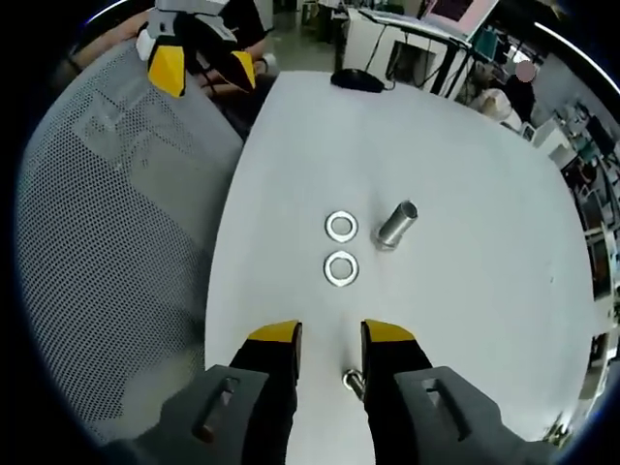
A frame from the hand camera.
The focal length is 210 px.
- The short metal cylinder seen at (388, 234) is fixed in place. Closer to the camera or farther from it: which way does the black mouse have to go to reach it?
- closer
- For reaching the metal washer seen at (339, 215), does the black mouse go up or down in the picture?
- down
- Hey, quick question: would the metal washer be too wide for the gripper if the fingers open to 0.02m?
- yes
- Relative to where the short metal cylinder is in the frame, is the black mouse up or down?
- up
